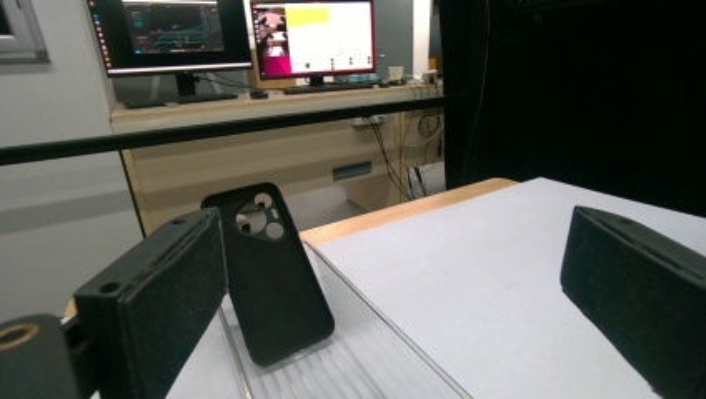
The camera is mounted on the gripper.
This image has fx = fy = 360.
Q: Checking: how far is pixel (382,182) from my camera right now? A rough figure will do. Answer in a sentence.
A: The depth at pixel (382,182) is 1.9 m.
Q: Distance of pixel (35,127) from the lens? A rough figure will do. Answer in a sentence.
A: From where the picture was taken, pixel (35,127) is about 1.1 m away.
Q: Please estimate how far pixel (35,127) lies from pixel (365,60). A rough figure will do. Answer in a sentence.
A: The actual distance between pixel (35,127) and pixel (365,60) is close to 1.4 m.
